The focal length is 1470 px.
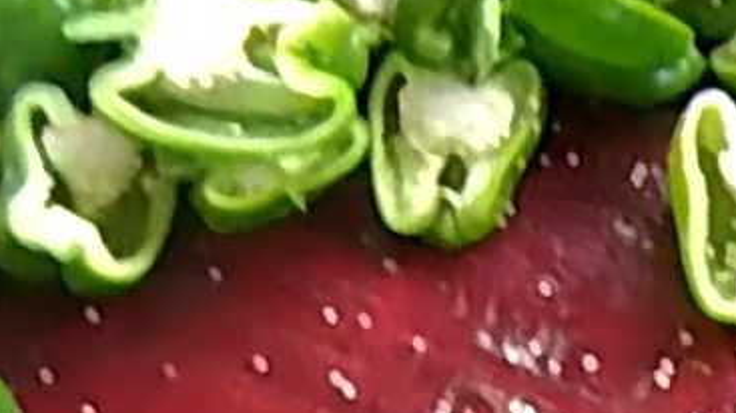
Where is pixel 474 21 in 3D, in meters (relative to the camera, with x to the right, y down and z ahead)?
(0.043, -0.075, 0.589)

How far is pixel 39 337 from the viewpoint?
618 mm

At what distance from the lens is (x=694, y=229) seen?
57.3 cm

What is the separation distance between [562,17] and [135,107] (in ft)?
0.575

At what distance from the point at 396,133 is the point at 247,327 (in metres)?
0.102

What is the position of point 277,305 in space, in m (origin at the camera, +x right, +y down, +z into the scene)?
(-0.037, 0.040, 0.608)

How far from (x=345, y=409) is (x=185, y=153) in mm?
119

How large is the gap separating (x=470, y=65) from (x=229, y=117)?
0.099 m

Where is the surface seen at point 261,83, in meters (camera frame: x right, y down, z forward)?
(-0.042, -0.049, 0.587)

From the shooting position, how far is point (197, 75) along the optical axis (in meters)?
0.579

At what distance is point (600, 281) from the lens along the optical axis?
599 millimetres

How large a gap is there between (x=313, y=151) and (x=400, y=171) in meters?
0.046

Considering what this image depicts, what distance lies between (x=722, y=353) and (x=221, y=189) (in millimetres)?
208

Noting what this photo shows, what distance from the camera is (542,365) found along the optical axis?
585 millimetres

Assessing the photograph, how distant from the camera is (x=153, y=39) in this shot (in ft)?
1.904

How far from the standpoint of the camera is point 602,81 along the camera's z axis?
0.600m

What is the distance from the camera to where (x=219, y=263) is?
0.619 m

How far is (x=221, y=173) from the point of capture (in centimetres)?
58.3
